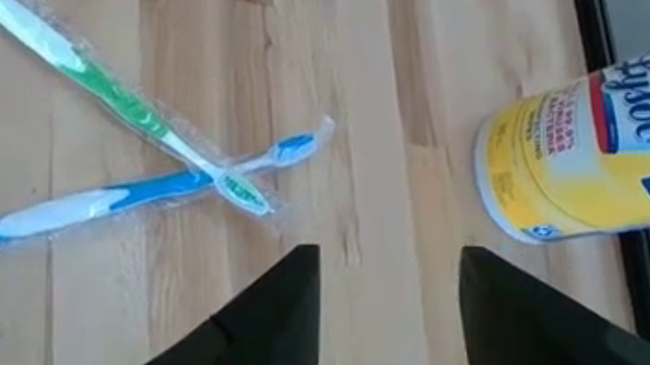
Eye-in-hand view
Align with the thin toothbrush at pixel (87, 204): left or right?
left

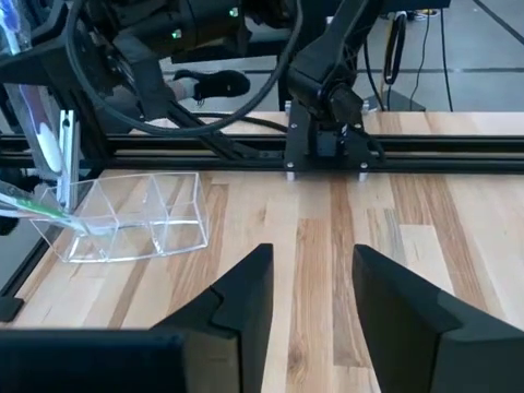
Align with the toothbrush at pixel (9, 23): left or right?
left

